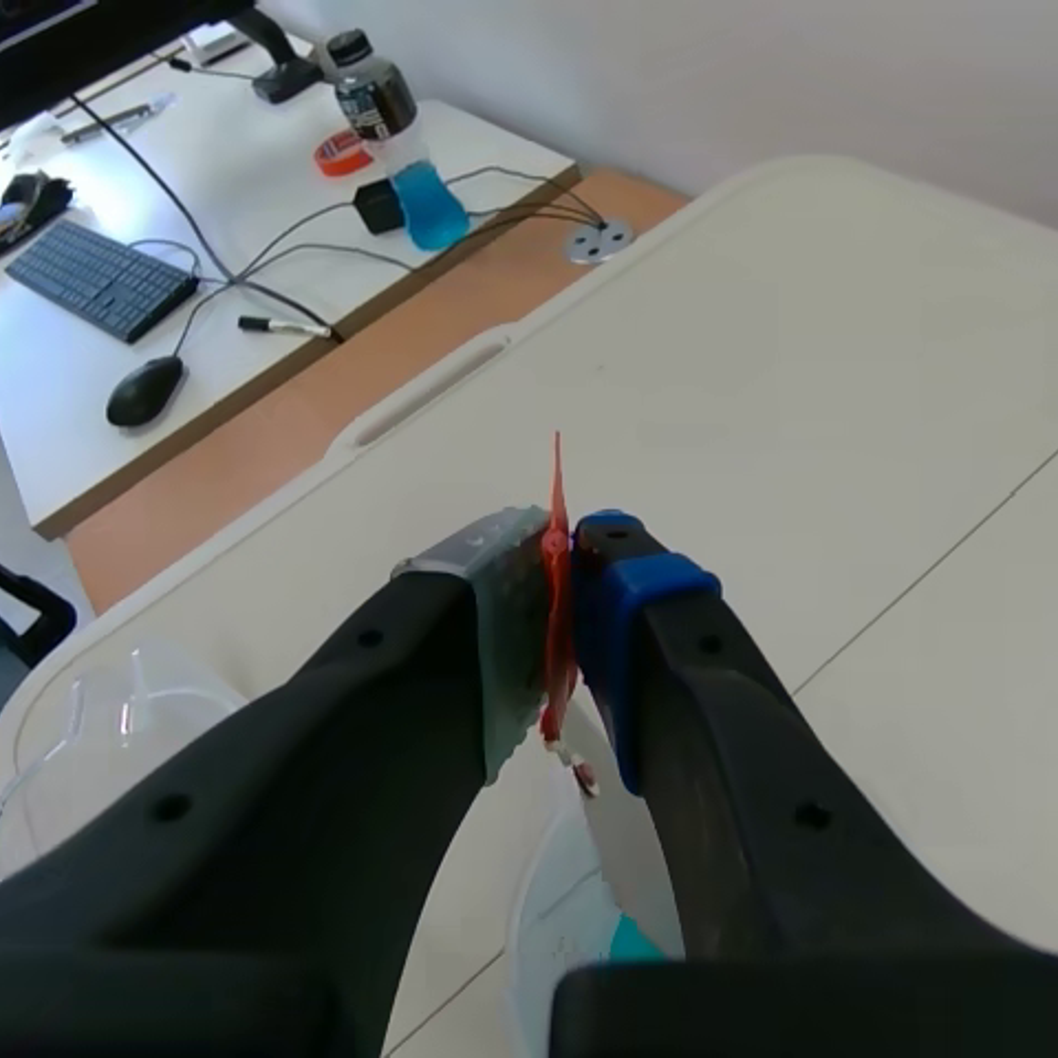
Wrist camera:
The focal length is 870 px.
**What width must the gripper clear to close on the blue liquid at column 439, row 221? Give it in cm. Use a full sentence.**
The physical width of the blue liquid at column 439, row 221 comes out to 5.9 cm.

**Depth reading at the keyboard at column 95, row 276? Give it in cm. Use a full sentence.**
In camera coordinates, the keyboard at column 95, row 276 has a depth of 111.6 cm.

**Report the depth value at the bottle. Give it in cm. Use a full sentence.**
Relative to the camera, the bottle sits at a depth of 83.2 cm.

